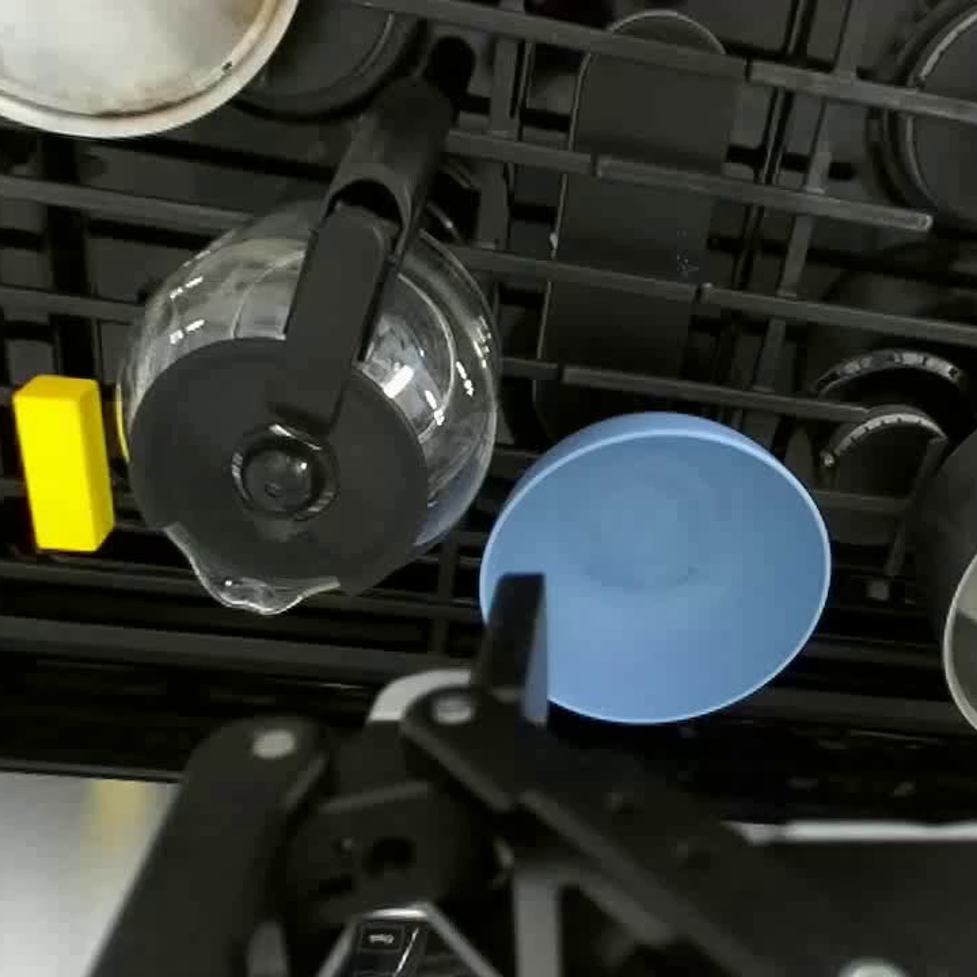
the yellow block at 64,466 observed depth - 46.6 cm
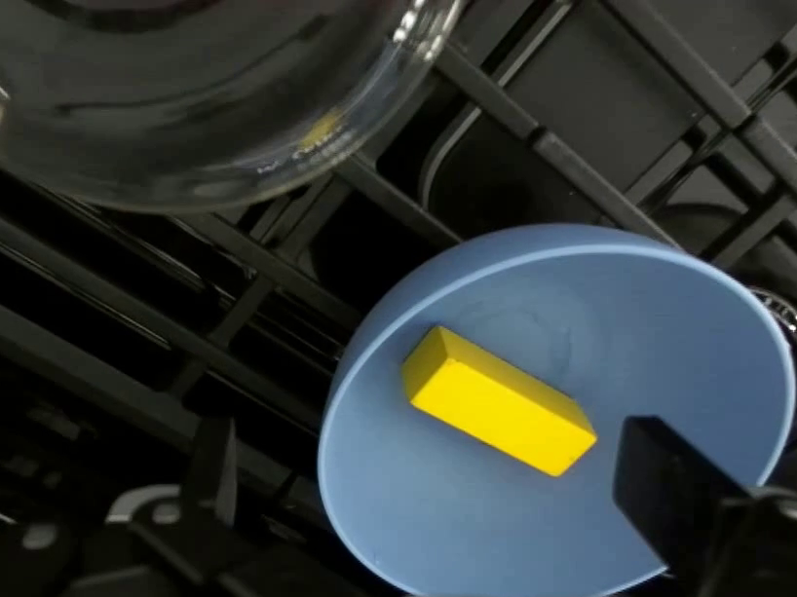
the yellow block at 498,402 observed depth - 29.5 cm
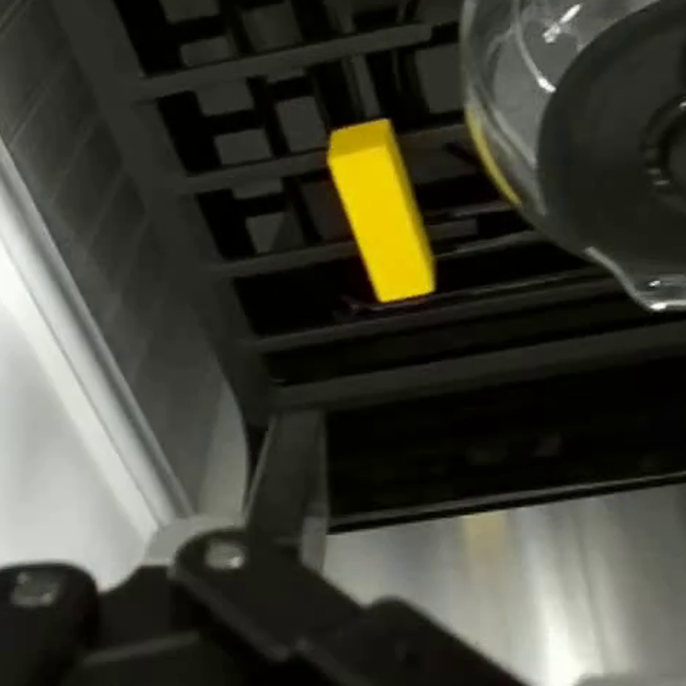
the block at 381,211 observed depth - 46.8 cm
